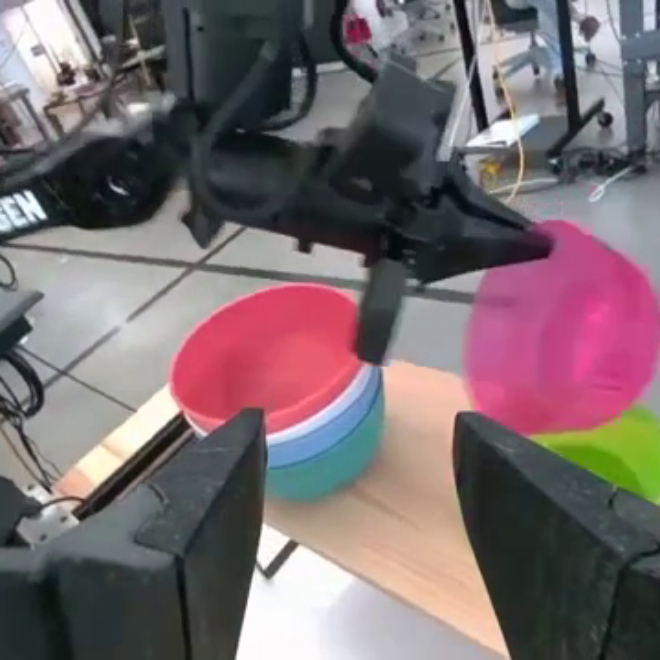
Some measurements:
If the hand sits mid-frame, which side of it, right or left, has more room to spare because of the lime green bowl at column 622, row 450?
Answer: Left
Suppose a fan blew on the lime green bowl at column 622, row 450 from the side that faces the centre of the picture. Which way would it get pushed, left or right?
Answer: Right
